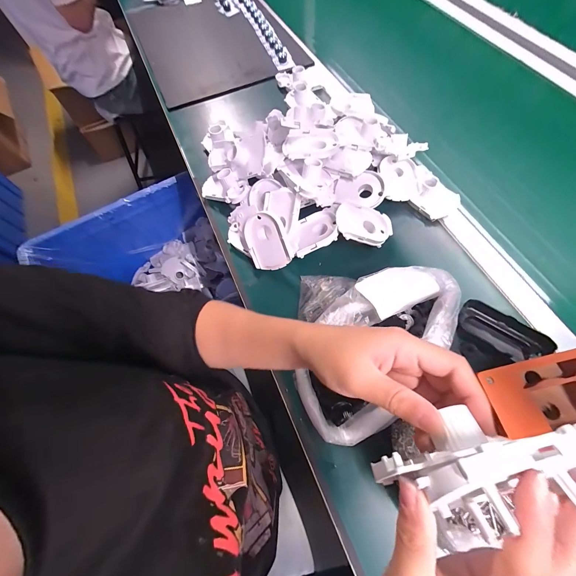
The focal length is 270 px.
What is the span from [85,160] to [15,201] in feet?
1.633

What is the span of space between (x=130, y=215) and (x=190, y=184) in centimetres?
17.6

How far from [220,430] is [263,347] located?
0.276ft

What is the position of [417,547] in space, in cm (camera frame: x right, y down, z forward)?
(6.6, 13.1, 13.8)

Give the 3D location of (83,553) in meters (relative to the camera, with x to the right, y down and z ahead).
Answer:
(-0.113, 0.146, 0.150)

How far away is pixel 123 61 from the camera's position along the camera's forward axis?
2.855 feet

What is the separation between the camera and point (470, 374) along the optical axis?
165mm

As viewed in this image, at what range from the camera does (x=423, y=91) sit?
140.8 cm

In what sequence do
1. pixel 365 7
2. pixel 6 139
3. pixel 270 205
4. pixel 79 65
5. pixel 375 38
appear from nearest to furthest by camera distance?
pixel 270 205, pixel 79 65, pixel 365 7, pixel 375 38, pixel 6 139

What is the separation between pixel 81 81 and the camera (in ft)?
2.983

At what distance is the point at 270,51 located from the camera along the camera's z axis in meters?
0.650

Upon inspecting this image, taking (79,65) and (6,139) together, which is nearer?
(79,65)

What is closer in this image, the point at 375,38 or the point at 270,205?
the point at 270,205

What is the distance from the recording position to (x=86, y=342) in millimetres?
197

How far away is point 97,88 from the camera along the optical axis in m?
0.937

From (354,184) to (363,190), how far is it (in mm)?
20

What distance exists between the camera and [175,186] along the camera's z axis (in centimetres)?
73.9

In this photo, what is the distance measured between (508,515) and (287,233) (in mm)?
359

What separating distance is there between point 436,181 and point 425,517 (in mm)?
453

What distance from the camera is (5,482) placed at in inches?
5.56

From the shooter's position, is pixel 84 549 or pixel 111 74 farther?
pixel 111 74

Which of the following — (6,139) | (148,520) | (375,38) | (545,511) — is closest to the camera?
(545,511)

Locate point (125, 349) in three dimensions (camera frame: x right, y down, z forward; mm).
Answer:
(-133, 51, 224)
